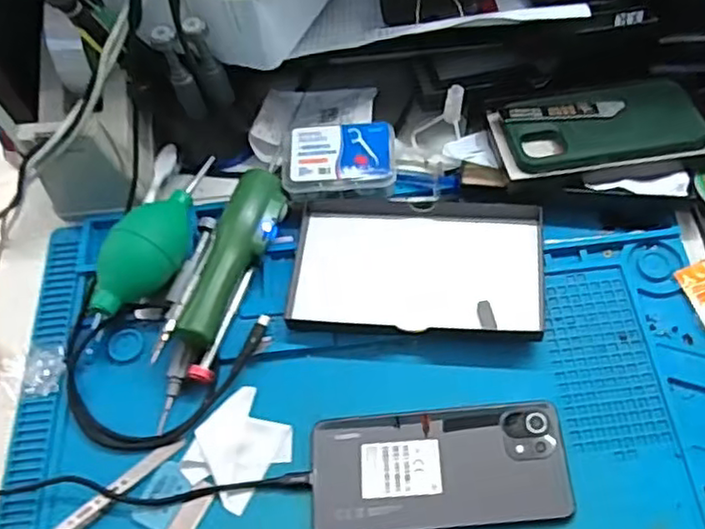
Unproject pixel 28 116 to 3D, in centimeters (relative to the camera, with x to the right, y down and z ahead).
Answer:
(-25.0, -11.5, 53.6)

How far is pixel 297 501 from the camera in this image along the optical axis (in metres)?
0.401

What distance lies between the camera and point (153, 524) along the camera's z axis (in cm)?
40.5

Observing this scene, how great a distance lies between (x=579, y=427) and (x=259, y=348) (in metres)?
0.220

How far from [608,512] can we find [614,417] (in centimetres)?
6.1

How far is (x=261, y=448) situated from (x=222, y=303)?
0.101 metres

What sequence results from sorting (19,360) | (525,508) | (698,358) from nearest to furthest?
(525,508), (698,358), (19,360)

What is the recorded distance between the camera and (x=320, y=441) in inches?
16.34

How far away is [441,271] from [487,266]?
1.37 inches

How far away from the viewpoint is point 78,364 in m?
0.467

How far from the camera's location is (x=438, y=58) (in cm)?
51.8

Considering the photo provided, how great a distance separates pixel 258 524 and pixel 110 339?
170 mm

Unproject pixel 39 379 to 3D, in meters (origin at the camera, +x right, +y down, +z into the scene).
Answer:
(-0.215, 0.080, 0.468)

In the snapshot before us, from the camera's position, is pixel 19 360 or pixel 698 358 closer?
pixel 698 358

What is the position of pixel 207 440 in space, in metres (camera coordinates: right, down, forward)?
(-0.092, 0.114, 0.425)

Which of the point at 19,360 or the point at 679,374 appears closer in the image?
the point at 679,374

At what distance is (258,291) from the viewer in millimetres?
484

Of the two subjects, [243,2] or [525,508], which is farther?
[243,2]

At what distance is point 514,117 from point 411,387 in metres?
0.228

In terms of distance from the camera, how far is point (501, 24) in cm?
48.2

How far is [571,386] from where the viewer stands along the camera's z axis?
0.422m

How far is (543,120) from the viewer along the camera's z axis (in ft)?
1.638

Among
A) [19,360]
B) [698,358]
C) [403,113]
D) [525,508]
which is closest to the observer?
[525,508]
